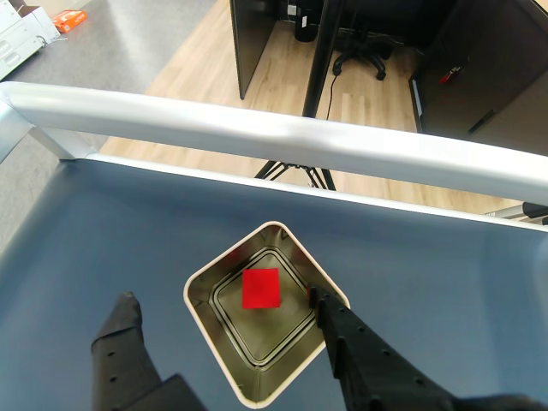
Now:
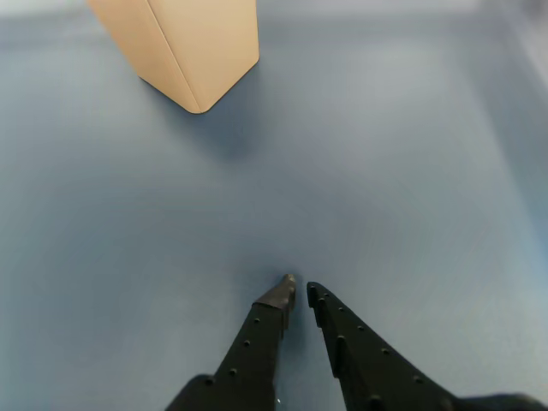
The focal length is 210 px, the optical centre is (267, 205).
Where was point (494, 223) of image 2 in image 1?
out of view
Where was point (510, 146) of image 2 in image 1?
out of view
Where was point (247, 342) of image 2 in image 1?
on the gripper
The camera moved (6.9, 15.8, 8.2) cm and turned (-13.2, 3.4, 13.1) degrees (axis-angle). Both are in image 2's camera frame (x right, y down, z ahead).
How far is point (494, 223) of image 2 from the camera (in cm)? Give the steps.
In image 1: out of view, so can't triangulate
Depth ≈ 13.2 cm
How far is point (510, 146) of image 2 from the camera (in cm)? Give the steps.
In image 1: out of view, so can't triangulate
Depth ≈ 14.4 cm
